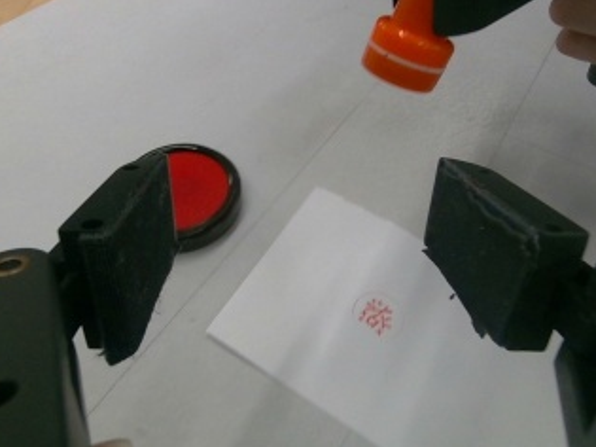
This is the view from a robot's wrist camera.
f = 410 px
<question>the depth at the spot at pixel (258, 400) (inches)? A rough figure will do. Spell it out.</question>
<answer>seven inches</answer>
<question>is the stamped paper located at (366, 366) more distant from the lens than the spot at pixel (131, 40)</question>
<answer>no</answer>
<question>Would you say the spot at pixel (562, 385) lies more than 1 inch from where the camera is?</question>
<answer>yes</answer>
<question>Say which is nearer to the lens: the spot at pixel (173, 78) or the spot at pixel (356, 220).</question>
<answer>the spot at pixel (356, 220)</answer>
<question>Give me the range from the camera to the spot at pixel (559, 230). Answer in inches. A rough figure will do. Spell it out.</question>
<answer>three inches</answer>
